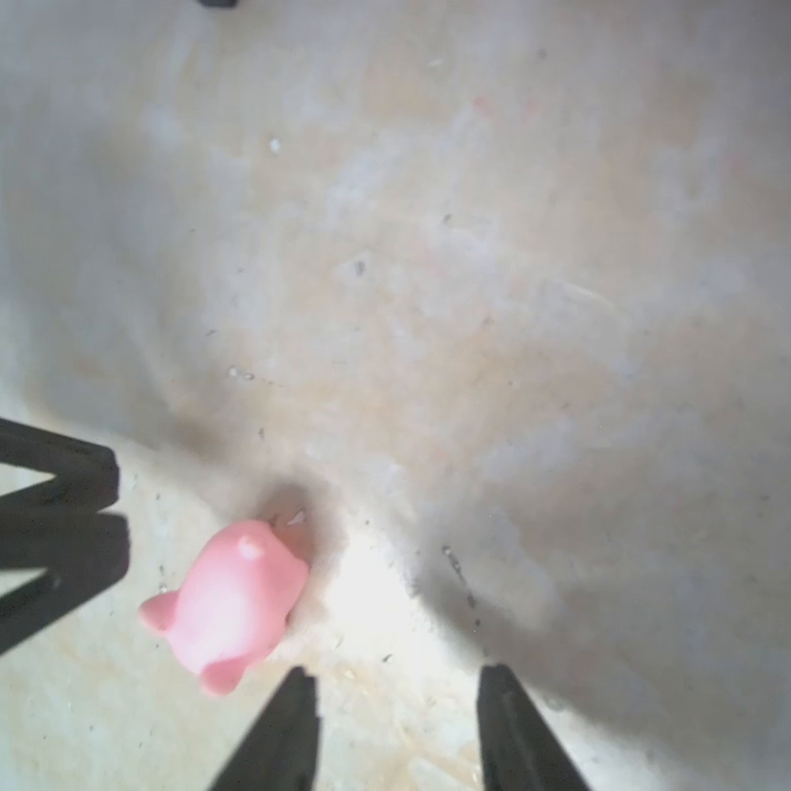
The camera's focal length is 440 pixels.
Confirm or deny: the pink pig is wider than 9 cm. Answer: No
